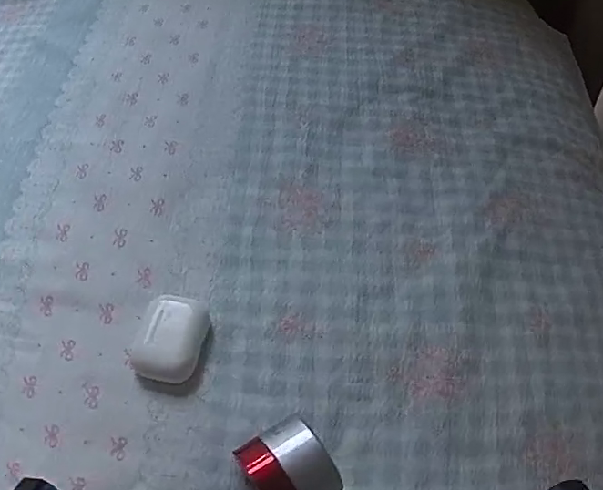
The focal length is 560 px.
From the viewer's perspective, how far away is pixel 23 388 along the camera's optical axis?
33.8 centimetres

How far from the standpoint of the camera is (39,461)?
1.020 feet

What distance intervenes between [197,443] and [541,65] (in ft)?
1.681

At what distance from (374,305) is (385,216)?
0.076 m

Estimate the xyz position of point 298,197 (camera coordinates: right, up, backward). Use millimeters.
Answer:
(-2, 37, -425)

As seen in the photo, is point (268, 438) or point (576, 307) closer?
point (268, 438)

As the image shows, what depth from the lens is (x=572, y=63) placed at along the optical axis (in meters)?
0.592

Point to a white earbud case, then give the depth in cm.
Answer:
(168,338), 34.5 cm

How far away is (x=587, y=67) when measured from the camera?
70.7cm

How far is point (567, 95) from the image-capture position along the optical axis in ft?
1.747

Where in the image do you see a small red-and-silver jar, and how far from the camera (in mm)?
(291, 465), 272 mm

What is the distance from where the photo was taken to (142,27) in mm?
551

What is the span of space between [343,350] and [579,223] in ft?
0.775

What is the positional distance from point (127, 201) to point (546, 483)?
36.3cm

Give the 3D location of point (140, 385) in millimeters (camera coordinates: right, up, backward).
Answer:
(-104, -89, -342)

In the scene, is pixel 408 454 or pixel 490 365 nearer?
pixel 408 454

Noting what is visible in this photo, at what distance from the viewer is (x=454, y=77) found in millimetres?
515

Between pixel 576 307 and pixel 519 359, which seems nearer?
pixel 519 359

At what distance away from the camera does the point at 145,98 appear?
489 mm
